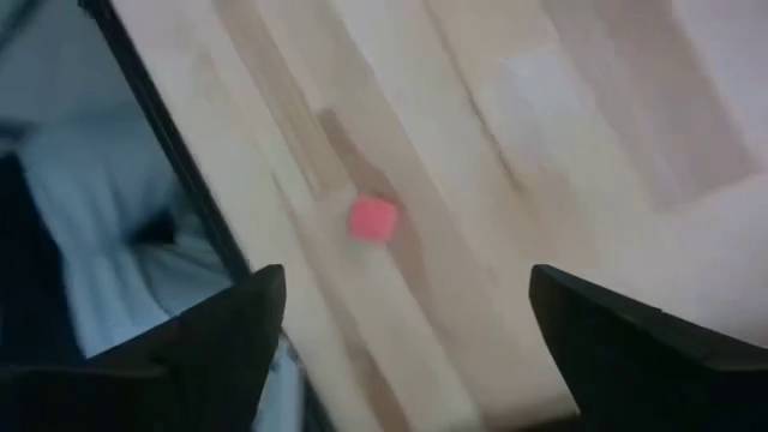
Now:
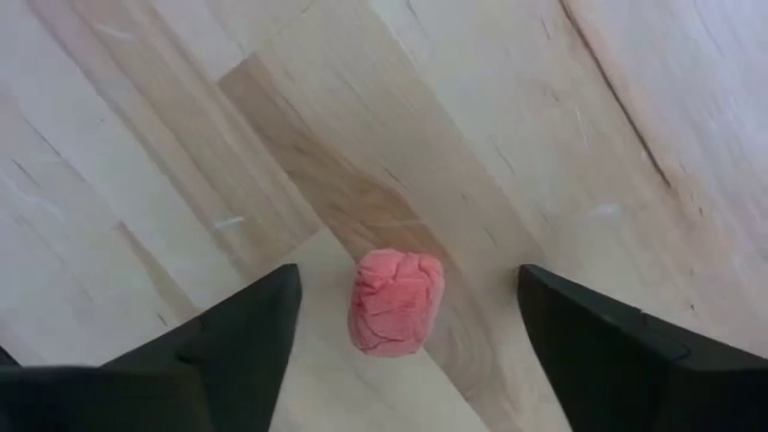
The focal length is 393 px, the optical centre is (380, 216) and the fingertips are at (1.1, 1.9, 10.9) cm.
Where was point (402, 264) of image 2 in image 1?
[376, 202]
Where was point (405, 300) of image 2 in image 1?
[377, 220]
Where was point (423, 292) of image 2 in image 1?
[385, 218]
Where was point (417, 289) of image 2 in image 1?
[382, 217]
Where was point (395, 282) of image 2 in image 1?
[374, 212]
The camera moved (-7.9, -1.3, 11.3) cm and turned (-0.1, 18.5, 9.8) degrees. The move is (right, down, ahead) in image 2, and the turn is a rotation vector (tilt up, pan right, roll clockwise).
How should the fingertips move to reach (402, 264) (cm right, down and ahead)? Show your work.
Match in image 1: (376, 202)
Lens distortion: small
Corrected for the turn = (376, 202) rotated by (0.1, -18.5, -9.8) degrees = (242, 213)
Shift in x = 242 - 402 = -160 px
Pixels from centre = 242 - 380 = -138 px
Depth = (focal length * move right - pixels from centre * move ahead) / shift = (393 * (-7.9) - (-138) * 11.3) / (-160) = (-3104.7 - (-1559.4)) / (-160) = -1545.3 / (-160) = 9.7 cm
Right of the camera = (x - centre x) * depth / focal length = (402 - 380) * 9.7 / 393 = 0.5 cm
Down from the camera = (y - centre y) * depth / focal length = (264 - 216) * 9.7 / 393 = 1.2 cm
Offset = (right, down, depth) - fingertips = (0.5, 1.2, 9.7) - (1.1, 1.9, 10.9) = (-0.6, -0.7, -1.2) cm
Between the fingers? maybe
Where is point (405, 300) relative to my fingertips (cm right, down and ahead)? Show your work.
Match in image 1: (377, 220)
Lens distortion: small
Corrected for the turn = (377, 220) rotated by (0.1, -18.5, -9.8) degrees = (247, 231)
Shift in x = 247 - 405 = -158 px
Pixels from centre = 247 - 380 = -133 px
Depth = (focal length * move right - pixels from centre * move ahead) / shift = (393 * (-7.9) - (-133) * 11.3) / (-158) = (-3104.7 - (-1502.9)) / (-158) = -1601.8 / (-158) = 10.1 cm
Right of the camera = (x - centre x) * depth / focal length = (405 - 380) * 10.1 / 393 = 0.6 cm
Down from the camera = (y - centre y) * depth / focal length = (300 - 216) * 10.1 / 393 = 2.2 cm
Offset = (right, down, depth) - fingertips = (0.6, 2.2, 10.1) - (1.1, 1.9, 10.9) = (-0.5, 0.3, -0.8) cm
Between the fingers? yes
